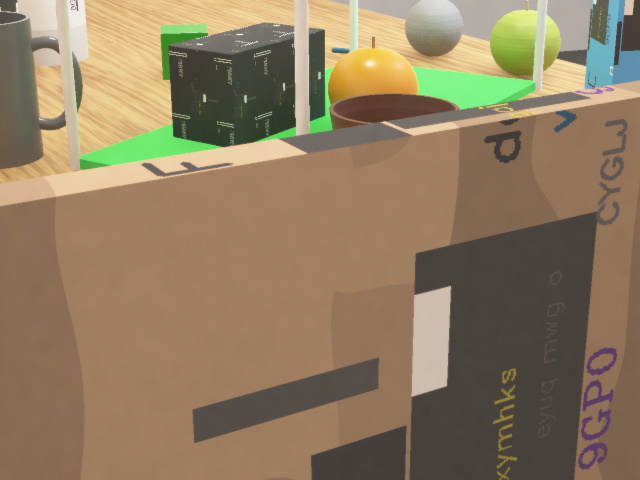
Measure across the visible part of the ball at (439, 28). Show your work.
True size: about 6.4 cm
Edges: (405, 28), (462, 28)
Size in the image = 462 - 405 = 57 px
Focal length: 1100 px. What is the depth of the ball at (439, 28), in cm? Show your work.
Depth = focal length * true size / size in the image = 1100 * 6.4 / 57 = 123.5 cm
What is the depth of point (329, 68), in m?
1.18
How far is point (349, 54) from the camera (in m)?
0.92
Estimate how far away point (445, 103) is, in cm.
76.2
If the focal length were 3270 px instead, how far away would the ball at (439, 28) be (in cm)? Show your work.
Depth = focal length * true size / size in the image = 3270 * 6.4 / 57 = 367.2 cm
